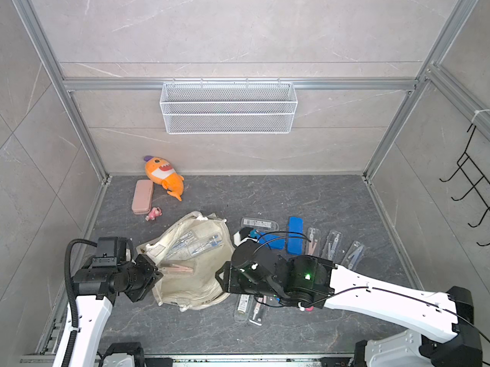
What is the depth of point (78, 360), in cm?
42.7
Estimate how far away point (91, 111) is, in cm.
102.4
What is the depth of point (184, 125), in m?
0.982
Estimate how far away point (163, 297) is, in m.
0.745
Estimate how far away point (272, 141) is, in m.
1.140
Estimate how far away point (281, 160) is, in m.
1.219
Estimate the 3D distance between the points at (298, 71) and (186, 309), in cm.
80.8
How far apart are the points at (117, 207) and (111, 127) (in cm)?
31.3
